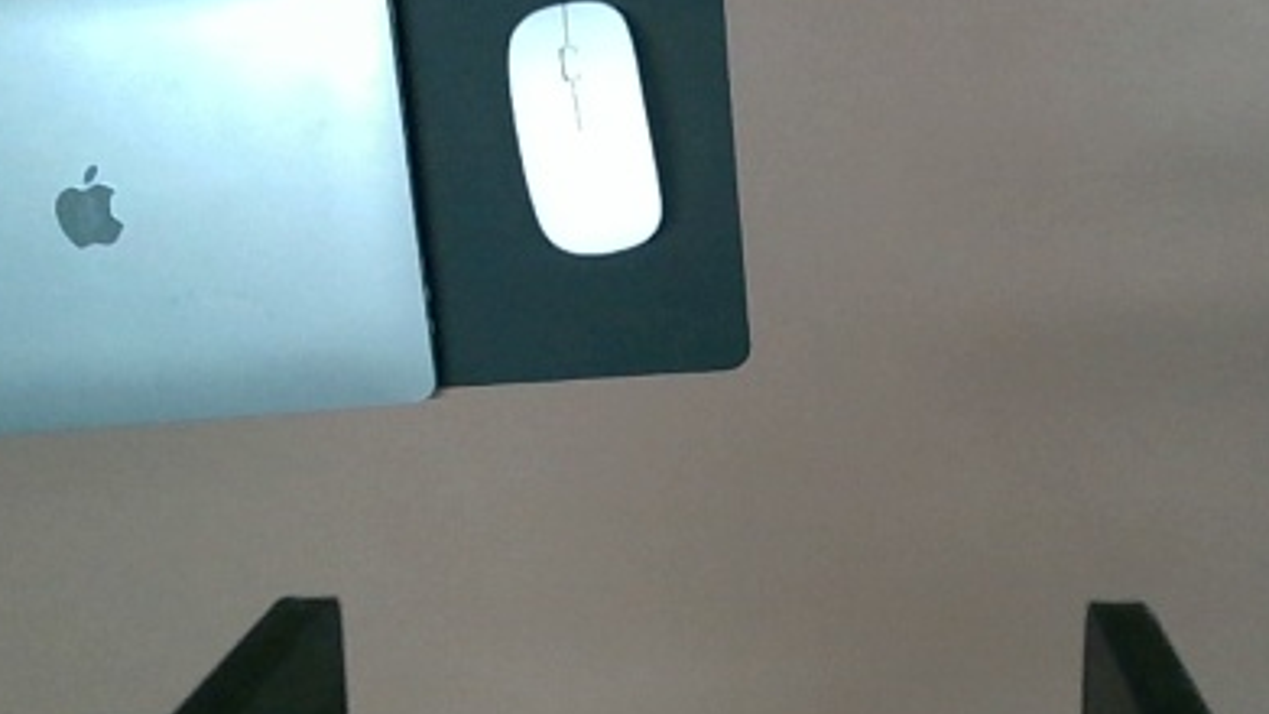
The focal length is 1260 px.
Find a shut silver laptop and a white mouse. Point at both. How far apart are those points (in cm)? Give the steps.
Shut silver laptop: at (86, 193), depth ≈ 57.2 cm
White mouse: at (589, 124), depth ≈ 56.0 cm
Offset in the image plane ≈ 23.5 cm
Depth offset = 57.2 − 56.0 = 1.2 cm
Distance = √(offset in the image plane² + depth offset²) = √(23.5² + 1.2²) = 23.5 cm
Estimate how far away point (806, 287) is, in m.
0.582
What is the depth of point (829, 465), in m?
0.591
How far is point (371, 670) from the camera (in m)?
0.607
